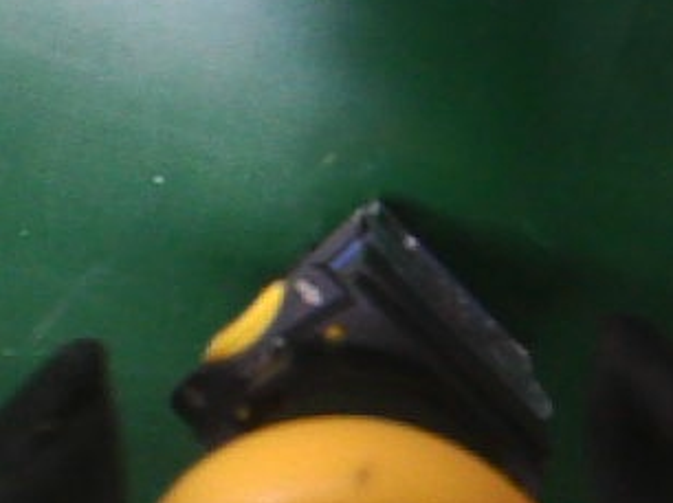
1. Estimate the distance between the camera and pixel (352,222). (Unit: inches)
The camera is separated from pixel (352,222) by 5.4 inches.
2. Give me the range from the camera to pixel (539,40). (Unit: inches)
The distance between the camera and pixel (539,40) comes out to 5.7 inches.
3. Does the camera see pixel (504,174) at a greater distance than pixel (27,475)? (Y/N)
Y
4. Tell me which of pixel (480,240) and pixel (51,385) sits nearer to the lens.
In this photo, of pixel (480,240) and pixel (51,385), the one closer to the camera is pixel (51,385).
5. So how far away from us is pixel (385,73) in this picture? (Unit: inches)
Pixel (385,73) has a depth from the camera of 5.8 inches.
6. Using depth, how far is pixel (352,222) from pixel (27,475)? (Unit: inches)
The real-world distance between pixel (352,222) and pixel (27,475) is approximately 2.3 inches.
